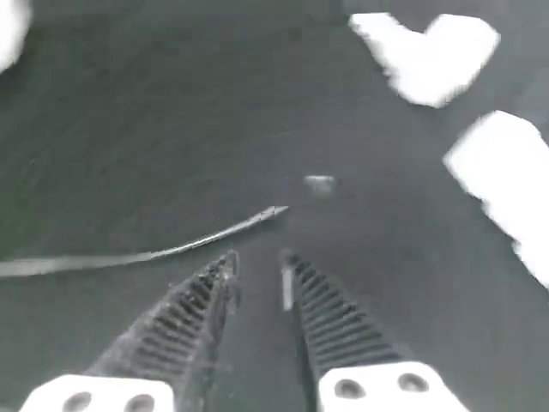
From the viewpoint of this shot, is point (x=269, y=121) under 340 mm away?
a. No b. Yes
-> b
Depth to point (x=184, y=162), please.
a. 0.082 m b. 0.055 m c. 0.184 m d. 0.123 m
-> c
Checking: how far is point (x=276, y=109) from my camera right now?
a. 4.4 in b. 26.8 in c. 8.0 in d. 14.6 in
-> c
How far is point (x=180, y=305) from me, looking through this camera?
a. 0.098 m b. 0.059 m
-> a
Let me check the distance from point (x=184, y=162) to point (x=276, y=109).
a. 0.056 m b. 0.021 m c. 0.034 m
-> a
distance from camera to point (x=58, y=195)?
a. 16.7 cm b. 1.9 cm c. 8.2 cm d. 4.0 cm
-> a
